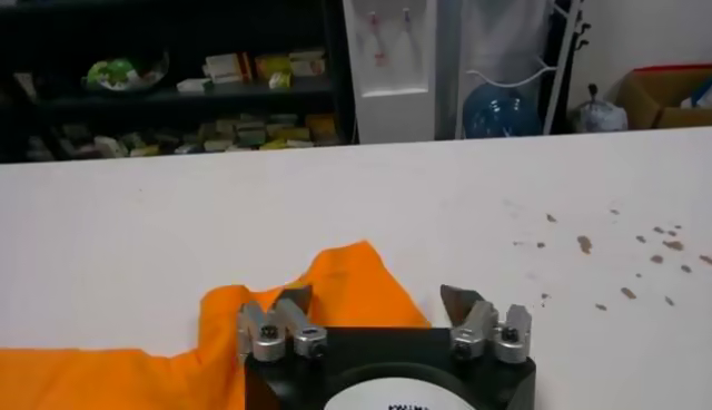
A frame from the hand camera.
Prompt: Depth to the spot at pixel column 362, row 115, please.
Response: 139.3 centimeters.

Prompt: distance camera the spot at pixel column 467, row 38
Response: 150.9 centimeters.

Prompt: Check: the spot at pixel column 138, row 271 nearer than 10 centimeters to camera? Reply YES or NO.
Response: NO.

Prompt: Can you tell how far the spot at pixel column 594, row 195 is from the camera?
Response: 29.8 centimeters.

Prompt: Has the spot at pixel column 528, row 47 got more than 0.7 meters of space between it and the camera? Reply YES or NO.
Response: YES.

